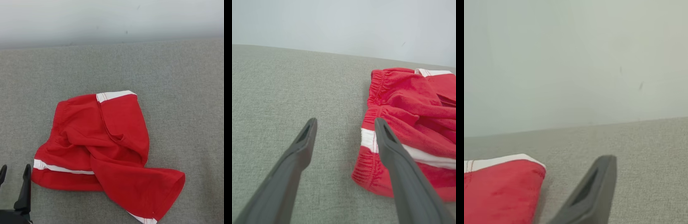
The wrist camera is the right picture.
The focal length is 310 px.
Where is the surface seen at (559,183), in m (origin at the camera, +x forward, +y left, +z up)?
(0.337, 0.015, -0.073)

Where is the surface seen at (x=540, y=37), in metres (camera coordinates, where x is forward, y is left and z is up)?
(0.599, 0.056, 0.129)

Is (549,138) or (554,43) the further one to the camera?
(554,43)

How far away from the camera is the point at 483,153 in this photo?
456mm

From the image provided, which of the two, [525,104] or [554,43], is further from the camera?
[525,104]

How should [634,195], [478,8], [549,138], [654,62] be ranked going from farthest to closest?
[478,8] > [654,62] > [549,138] > [634,195]

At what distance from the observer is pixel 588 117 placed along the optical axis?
639mm

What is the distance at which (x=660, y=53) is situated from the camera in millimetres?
538

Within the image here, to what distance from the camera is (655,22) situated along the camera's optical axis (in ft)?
1.705

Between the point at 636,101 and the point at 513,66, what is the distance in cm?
23.2

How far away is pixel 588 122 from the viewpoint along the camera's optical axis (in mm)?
645

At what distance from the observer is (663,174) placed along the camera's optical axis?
0.304 m

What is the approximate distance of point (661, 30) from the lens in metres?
0.521

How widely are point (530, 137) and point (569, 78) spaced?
17.8cm

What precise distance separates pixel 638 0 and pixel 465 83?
1.209 ft

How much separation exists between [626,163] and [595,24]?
298 millimetres

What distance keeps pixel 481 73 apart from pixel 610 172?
0.602 metres

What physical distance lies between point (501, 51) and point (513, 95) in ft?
0.283

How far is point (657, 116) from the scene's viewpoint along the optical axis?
593 millimetres

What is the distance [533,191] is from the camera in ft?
0.995

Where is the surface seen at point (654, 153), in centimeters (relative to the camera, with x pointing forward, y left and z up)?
(34.3, -8.5, -4.7)

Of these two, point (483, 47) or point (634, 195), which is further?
point (483, 47)

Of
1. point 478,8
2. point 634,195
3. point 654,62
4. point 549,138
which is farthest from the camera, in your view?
point 478,8
